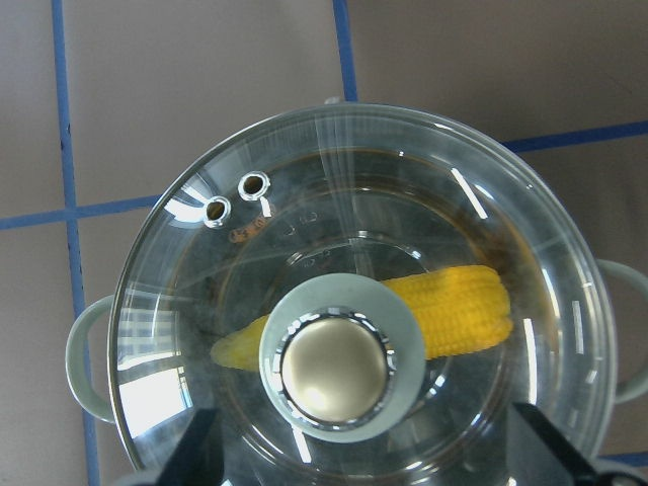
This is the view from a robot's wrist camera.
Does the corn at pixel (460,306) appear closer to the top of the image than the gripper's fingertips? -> yes
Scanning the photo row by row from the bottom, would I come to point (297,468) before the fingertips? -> yes
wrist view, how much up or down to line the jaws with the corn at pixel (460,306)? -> up 1.6cm
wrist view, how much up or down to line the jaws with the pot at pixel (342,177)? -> up 8.6cm
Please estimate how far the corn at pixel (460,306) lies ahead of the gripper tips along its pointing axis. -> 9.2cm
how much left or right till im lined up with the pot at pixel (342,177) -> left 0.3cm
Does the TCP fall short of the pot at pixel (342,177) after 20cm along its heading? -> no
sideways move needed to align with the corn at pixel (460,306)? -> right 5.9cm
